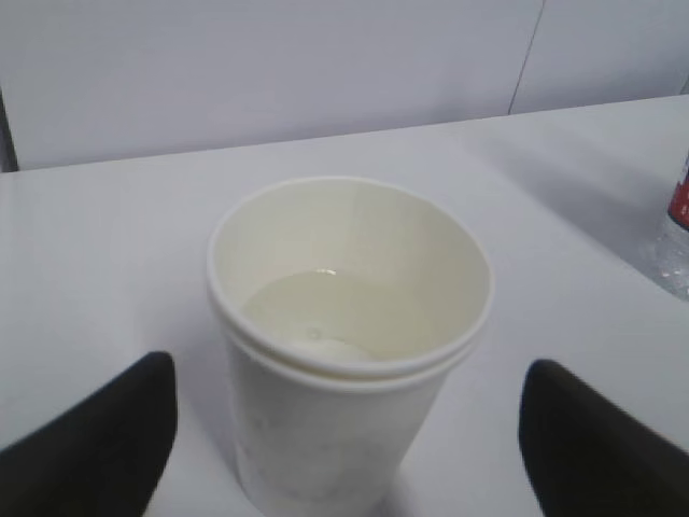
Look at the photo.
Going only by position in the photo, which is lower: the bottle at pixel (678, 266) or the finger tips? the finger tips
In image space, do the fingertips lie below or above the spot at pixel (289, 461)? above
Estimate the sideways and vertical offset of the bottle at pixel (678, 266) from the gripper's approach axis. 17.4 cm right / 4.2 cm down
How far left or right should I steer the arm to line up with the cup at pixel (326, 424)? 0.6 cm left
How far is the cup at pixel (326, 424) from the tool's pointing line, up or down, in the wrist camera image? 0.3 cm down
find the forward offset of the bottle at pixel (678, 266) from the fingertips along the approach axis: 16.0 cm
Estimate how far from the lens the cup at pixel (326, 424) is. 11.2 cm
